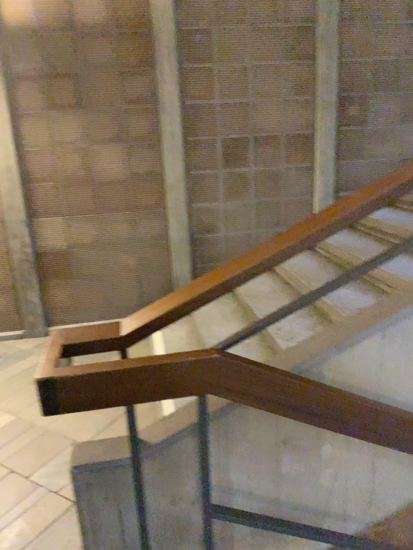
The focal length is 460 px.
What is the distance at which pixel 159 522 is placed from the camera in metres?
1.56

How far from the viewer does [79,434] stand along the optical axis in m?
2.40

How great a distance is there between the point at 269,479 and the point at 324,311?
108 cm

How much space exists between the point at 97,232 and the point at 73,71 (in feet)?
3.81

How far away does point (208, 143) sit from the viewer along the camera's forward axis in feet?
11.5

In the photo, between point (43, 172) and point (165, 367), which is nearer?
point (165, 367)

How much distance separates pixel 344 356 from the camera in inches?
58.9

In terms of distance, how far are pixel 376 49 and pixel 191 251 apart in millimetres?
2100

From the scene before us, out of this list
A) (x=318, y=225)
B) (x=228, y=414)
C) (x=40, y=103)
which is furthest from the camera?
(x=40, y=103)

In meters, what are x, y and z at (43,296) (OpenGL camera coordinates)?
(-1.29, -0.22, -3.62)

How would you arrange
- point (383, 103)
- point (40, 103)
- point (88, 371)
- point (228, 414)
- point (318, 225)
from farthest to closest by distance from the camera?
point (383, 103) > point (40, 103) > point (228, 414) > point (318, 225) > point (88, 371)

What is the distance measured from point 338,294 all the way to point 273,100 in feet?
5.70

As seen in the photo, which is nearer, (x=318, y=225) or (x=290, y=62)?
(x=318, y=225)

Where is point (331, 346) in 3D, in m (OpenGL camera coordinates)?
(0.41, -0.25, -1.50)

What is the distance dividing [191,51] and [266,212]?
134cm

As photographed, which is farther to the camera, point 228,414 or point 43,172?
point 43,172

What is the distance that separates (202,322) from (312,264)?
929 mm

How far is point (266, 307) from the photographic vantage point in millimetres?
2857

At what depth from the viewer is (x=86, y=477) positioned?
148 centimetres

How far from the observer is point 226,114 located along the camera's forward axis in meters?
3.48

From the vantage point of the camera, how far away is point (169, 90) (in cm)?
334

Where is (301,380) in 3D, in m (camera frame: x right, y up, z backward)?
(0.28, -0.32, -1.32)

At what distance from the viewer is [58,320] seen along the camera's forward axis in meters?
3.67
